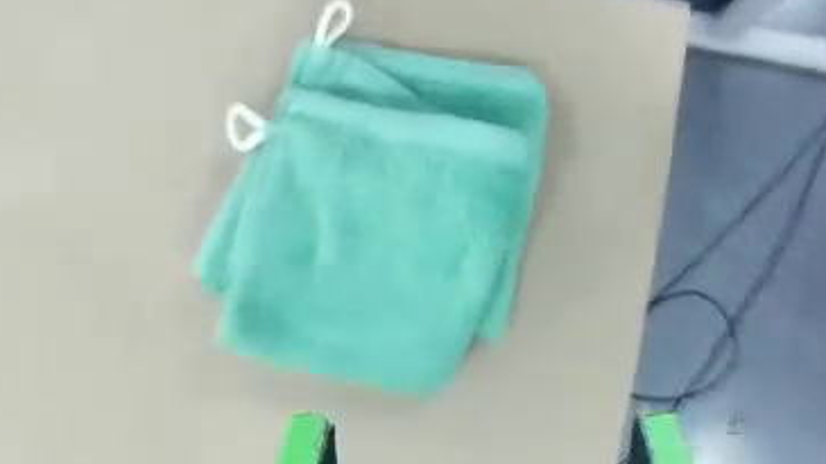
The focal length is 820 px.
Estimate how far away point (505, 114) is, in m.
0.524
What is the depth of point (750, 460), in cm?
141.9
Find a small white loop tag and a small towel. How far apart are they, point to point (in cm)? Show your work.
Small white loop tag: pixel (245, 127), depth ≈ 55.6 cm
Small towel: pixel (367, 238), depth ≈ 51.9 cm
Gap in the image plane ≈ 12.0 cm
Depth gap = 55.6 − 51.9 = 3.7 cm
Straight-line distance = √(gap in the image plane² + depth gap²) = √(12.0² + 3.7²) = 12.6 cm
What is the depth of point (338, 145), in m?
0.515
